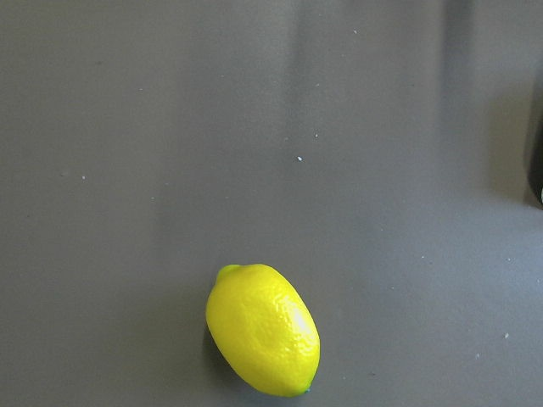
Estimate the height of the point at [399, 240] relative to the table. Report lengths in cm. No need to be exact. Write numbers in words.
Zero centimetres.

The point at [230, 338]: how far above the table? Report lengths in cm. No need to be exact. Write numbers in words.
Six centimetres.

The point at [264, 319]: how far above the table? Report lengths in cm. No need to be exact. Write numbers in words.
Six centimetres.

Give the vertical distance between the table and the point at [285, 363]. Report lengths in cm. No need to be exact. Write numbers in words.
Six centimetres.

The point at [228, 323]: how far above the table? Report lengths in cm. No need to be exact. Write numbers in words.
Six centimetres.

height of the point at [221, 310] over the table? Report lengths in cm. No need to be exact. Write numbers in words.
Five centimetres.

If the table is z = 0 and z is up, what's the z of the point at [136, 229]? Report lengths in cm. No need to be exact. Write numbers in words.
Zero centimetres.

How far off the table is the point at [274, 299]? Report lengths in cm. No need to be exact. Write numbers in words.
Six centimetres.

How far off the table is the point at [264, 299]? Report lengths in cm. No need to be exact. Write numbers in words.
Six centimetres.

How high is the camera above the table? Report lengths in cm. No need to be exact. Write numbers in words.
Thirty centimetres.

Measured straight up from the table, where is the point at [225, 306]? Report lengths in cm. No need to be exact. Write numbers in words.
Six centimetres.

